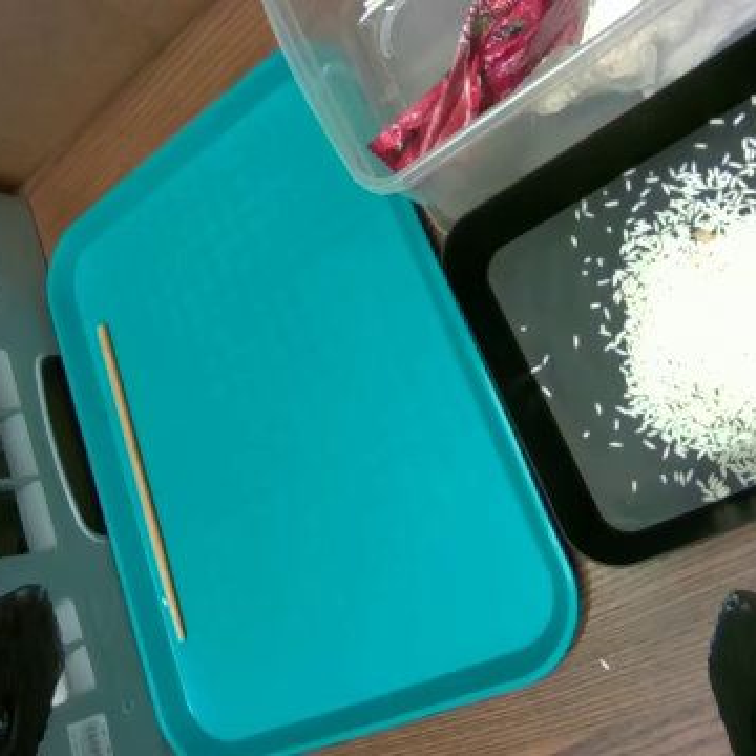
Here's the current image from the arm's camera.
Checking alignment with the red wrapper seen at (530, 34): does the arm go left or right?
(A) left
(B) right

B

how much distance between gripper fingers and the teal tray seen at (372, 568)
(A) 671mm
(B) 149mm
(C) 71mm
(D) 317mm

D

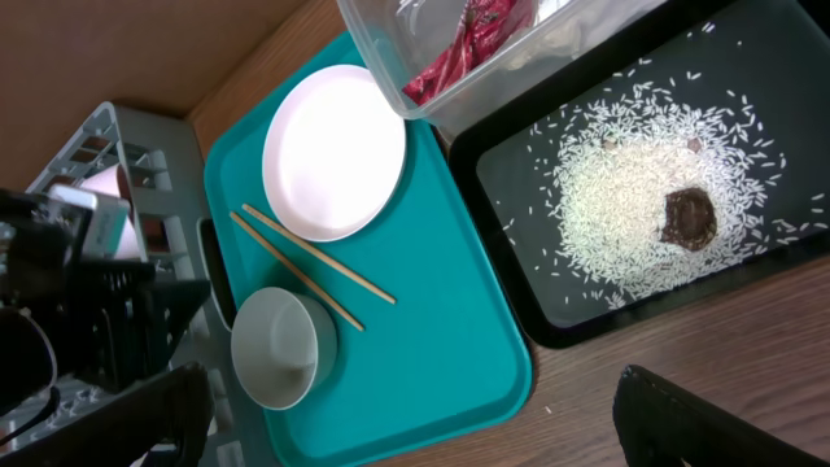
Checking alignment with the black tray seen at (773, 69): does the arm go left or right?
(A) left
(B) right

B

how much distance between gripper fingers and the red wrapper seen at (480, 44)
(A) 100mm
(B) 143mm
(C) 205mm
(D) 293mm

D

